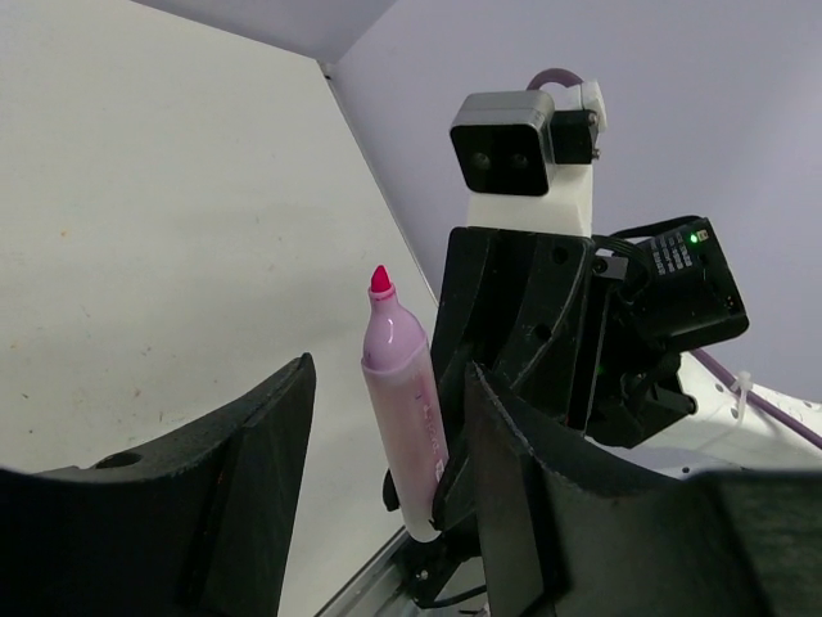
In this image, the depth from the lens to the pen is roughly 14.6 centimeters.
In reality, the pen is 2.0 centimeters wide.
